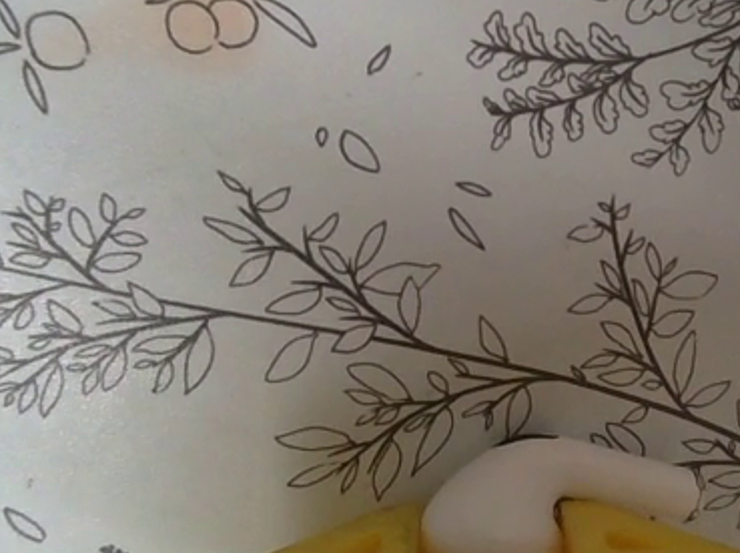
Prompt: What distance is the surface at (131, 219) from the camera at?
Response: Approx. 8.4 cm

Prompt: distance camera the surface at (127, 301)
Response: Approx. 8.7 cm

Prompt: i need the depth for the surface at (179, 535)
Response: Approx. 9.4 cm

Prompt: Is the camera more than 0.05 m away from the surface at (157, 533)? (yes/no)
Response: Yes

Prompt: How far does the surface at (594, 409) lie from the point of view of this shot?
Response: Approx. 9.1 cm

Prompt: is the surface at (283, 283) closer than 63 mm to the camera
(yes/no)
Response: No

